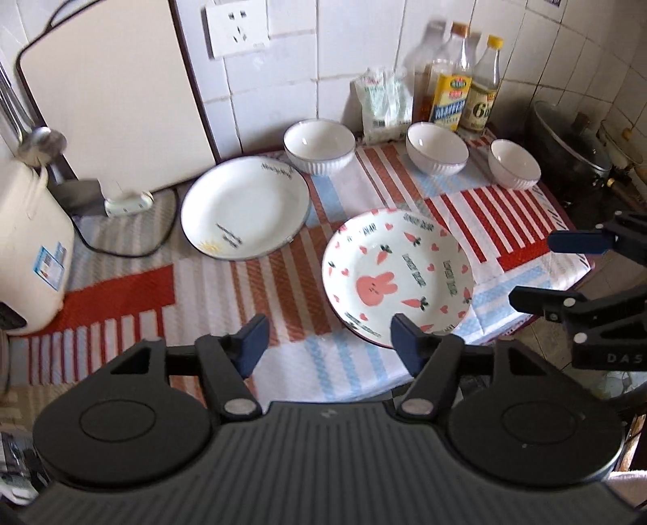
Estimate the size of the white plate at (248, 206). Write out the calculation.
Physical span ≈ 20.0 cm
Edges: (181, 224), (309, 192)
Apparent span = √((309 − 181)² + (224 − 192)²) = 132 px
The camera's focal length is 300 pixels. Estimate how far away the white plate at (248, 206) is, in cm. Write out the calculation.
Distance = focal length × physical span ÷ apparent span = 300 × 20.0 ÷ 132 = 45.5 cm
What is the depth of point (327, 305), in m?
0.386
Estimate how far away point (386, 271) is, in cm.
39.4
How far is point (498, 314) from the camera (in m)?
0.379
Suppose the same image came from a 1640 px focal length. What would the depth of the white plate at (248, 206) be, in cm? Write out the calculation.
Distance = focal length × physical span ÷ apparent span = 1640 × 20.0 ÷ 132 = 248.5 cm
